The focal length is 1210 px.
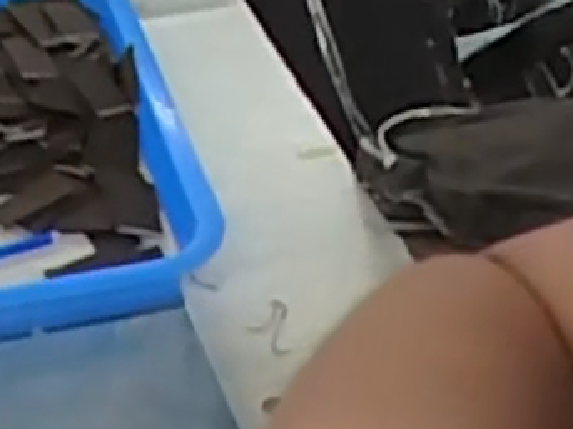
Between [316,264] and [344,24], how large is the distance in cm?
24.4

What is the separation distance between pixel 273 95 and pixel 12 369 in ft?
0.82

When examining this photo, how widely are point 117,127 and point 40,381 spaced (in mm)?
178

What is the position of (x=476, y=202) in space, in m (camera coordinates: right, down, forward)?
(0.081, -0.005, 0.524)

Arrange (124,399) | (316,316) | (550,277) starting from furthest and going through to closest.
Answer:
(316,316) > (124,399) > (550,277)

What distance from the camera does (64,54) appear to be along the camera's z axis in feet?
2.12

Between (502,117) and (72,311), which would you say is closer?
(72,311)

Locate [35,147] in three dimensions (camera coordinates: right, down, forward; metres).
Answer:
(-0.125, -0.033, 0.600)

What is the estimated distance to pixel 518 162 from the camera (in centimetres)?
55.4

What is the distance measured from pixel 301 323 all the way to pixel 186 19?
25.0 cm

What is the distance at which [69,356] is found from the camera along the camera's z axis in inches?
18.99

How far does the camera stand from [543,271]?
37.1 cm

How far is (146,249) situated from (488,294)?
0.784 ft

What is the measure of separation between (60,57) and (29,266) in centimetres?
14.9

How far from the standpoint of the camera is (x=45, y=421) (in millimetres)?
457

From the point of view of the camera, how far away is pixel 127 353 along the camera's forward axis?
0.49 meters

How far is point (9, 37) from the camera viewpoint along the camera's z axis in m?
0.65

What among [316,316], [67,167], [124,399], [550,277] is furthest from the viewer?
[67,167]

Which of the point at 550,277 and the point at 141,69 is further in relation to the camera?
the point at 141,69

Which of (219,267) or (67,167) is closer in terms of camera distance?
(219,267)

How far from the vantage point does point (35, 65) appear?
63.8 cm

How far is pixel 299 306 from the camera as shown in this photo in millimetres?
537

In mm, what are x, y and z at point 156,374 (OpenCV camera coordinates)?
(-52, 64, 478)
